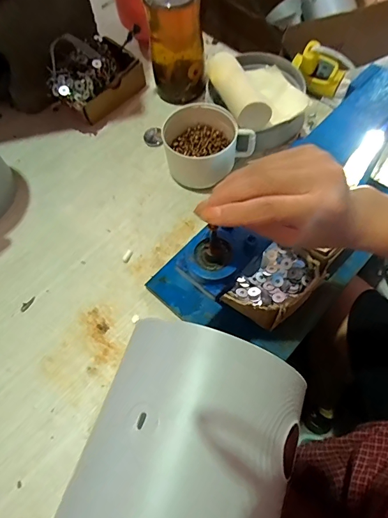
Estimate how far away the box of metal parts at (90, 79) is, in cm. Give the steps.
Opposite edges: (47, 81), (146, 81)
Real span ≈ 16.7 cm
Span in the image = 146 - 47 = 99 px
Focal length ≈ 390 px
Depth = focal length * real span / span in the image = 390 * 16.7 / 99 = 65.8 cm
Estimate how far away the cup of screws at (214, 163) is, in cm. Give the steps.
Opposite edges: (161, 137), (256, 137)
Real span ≈ 14.5 cm
Span in the image = 256 - 161 = 95 px
Depth = focal length * real span / span in the image = 390 * 14.5 / 95 = 59.5 cm
